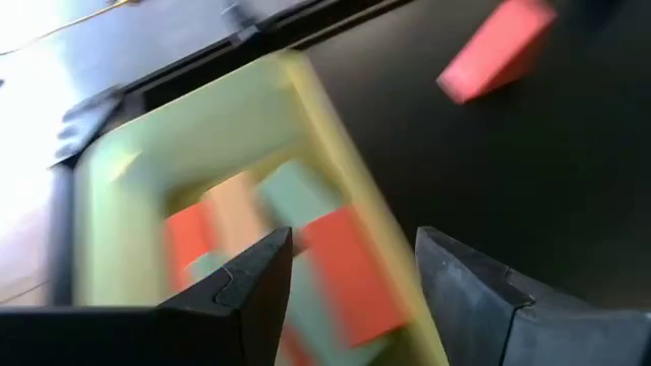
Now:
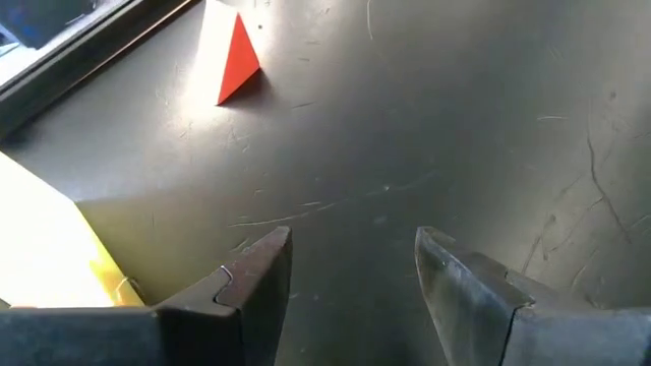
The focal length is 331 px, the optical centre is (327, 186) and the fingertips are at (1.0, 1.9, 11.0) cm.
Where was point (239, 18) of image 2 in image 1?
[544, 28]
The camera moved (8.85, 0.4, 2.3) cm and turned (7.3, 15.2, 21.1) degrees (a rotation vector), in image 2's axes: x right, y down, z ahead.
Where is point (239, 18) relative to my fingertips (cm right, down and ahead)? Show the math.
In image 1: (544, 28)
Lens distortion: small
Without the rotation = (544, 28) rotated by (-7.3, -15.2, -21.1) degrees = (378, 47)
Disparity in x = 378 − 239 = 139 px
Pixels from centre = 378 − 327 = 51 px
Depth = (focal length × move right − pixels from centre × move ahead) ÷ disparity = (331 × 8.85 − 51 × 2.3) ÷ 139 = (2929.35 − 117.3) ÷ 139 = 2812.05 ÷ 139 = 20.2 cm
Right of the camera = (x − centre x) × depth ÷ focal length = (239 − 327) × 20.2 ÷ 331 = -5.4 cm
Down from the camera = (y − centre y) × depth ÷ focal length = (18 − 186) × 20.2 ÷ 331 = -10.3 cm
From the fingertips = (right, down, depth) − fingertips = (-5.4, -10.3, 20.2) − (1.0, 1.9, 11.0) = (-6.4, -12.2, 9.2) cm
Is that point where the fingertips would close? no
